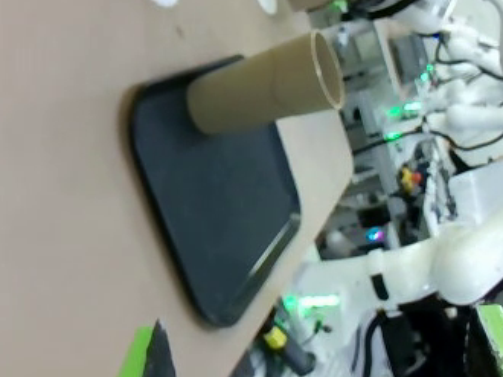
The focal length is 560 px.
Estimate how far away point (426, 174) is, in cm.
277.0
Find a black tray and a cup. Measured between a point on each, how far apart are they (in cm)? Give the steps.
Black tray: pixel (221, 191), depth: about 63.6 cm
Cup: pixel (291, 80), depth: about 55.6 cm
Gap in the image plane: about 14.4 cm
Depth gap = 63.6 - 55.6 = 8.0 cm
Straight-line distance = sqrt(gap in the image plane^2 + depth gap^2) = sqrt(14.4^2 + 8.0^2) = 16.5 cm
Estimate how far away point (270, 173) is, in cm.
77.9
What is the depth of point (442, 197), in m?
2.788
